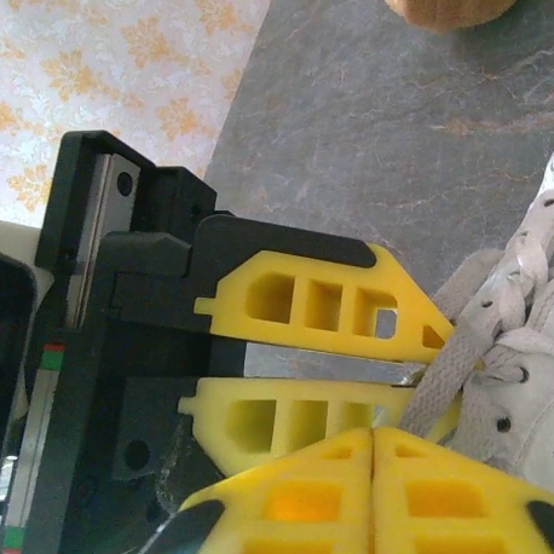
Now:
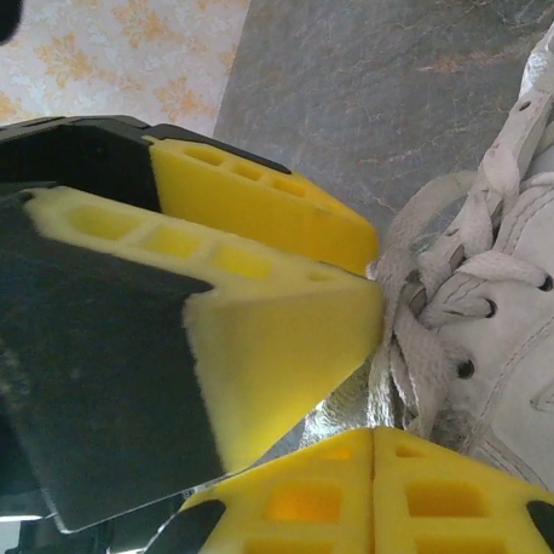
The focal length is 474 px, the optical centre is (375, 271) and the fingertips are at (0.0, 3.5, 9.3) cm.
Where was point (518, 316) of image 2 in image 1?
[545, 382]
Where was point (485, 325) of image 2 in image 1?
[520, 389]
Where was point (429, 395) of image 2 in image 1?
[477, 446]
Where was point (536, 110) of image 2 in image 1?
out of view
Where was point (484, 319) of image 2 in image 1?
[519, 384]
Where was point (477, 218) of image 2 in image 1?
[513, 298]
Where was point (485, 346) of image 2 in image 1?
[519, 406]
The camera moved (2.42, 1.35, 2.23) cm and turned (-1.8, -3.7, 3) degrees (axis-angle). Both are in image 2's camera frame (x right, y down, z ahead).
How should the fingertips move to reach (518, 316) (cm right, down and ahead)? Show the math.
Same point in image 1: (545, 382)
Lens distortion: small
Corrected for the turn = (545, 382) rotated by (1.8, 3.7, -3) degrees = (585, 359)
Parallax in x = 585 - 518 = 67 px
Pixels from centre = 585 - 375 = 210 px
Depth = (focal length * move right - pixels from centre * move ahead) / parallax = (474 * 2.42 - 210 * 2.23) / 67 = (1147.08 - 468.3) / 67 = 678.78 / 67 = 10.1 cm
Right of the camera = (x - centre x) * depth / focal length = (518 - 375) * 10.1 / 474 = 3.0 cm
Down from the camera = (y - centre y) * depth / focal length = (316 - 271) * 10.1 / 474 = 1.0 cm
From the fingertips = (right, down, depth) - fingertips = (3.0, 1.0, 10.1) - (0.0, 3.5, 9.3) = (3.0, -2.5, 0.8) cm
Between the fingers? no
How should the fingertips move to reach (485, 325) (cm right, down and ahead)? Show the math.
Same point in image 1: (520, 389)
Lens distortion: small
Corrected for the turn = (520, 389) rotated by (1.8, 3.7, -3) degrees = (559, 367)
Parallax in x = 559 - 485 = 74 px
Pixels from centre = 559 - 375 = 184 px
Depth = (focal length * move right - pixels from centre * move ahead) / parallax = (474 * 2.42 - 184 * 2.23) / 74 = (1147.08 - 410.32) / 74 = 736.76 / 74 = 10.0 cm
Right of the camera = (x - centre x) * depth / focal length = (485 - 375) * 10.0 / 474 = 2.3 cm
Down from the camera = (y - centre y) * depth / focal length = (325 - 271) * 10.0 / 474 = 1.1 cm
From the fingertips = (right, down, depth) - fingertips = (2.3, 1.1, 10.0) - (0.0, 3.5, 9.3) = (2.3, -2.4, 0.7) cm
Between the fingers? no
